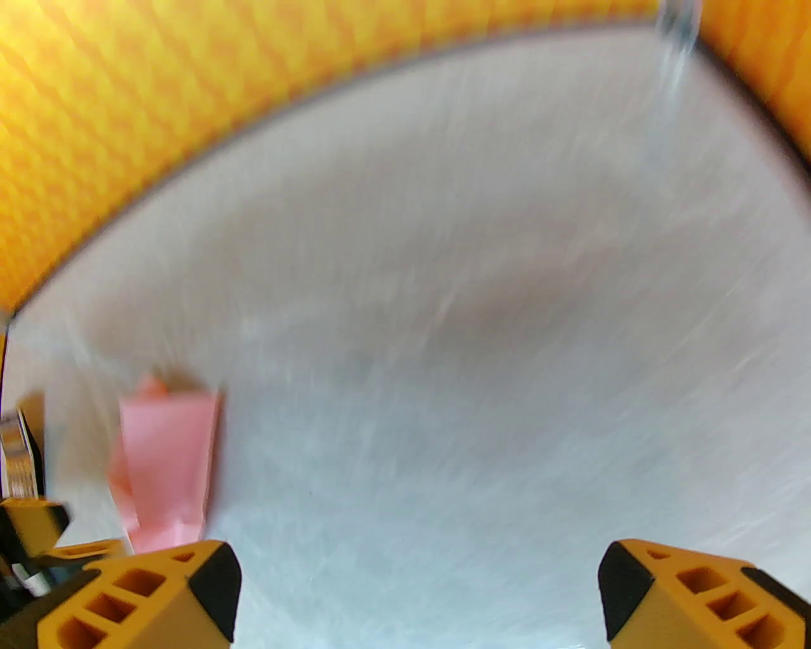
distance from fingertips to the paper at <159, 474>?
around 272 millimetres
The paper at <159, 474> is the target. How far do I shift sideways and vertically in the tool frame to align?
left: 198 millimetres; down: 124 millimetres
